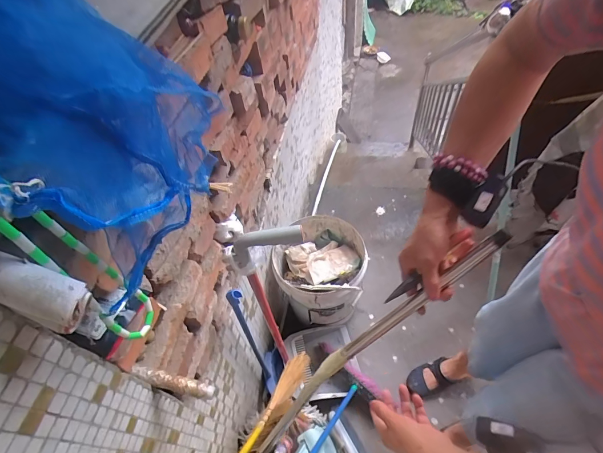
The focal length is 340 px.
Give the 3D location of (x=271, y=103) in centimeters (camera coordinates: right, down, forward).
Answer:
(-9.6, -39.3, 110.5)

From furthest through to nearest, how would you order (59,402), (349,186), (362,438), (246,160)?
1. (349,186)
2. (362,438)
3. (246,160)
4. (59,402)

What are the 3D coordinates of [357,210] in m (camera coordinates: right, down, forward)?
(0.287, -0.084, 1.774)

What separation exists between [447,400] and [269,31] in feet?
4.307

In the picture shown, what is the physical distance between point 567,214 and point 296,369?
43.22 inches

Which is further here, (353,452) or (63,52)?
(353,452)

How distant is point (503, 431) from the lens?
41.3cm

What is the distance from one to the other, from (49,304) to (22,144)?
5.66 inches

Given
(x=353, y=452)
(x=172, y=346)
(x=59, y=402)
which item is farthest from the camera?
(x=353, y=452)

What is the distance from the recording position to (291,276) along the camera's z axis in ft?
4.128

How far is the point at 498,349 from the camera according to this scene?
0.763 metres

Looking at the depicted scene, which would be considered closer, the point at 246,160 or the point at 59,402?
the point at 59,402

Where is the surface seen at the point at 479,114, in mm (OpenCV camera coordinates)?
(232, -146, 447)

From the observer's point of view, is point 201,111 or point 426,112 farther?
point 426,112

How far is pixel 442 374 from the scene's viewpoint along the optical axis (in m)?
1.174

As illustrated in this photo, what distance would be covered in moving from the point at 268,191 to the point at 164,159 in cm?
81.3

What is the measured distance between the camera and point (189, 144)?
347 millimetres

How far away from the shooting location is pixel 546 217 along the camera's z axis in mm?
1285

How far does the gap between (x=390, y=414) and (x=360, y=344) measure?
10.7 centimetres

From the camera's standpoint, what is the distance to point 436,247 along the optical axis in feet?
1.544

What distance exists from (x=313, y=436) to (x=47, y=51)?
1043mm

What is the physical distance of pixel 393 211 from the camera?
5.594ft

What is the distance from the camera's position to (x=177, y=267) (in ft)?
2.125
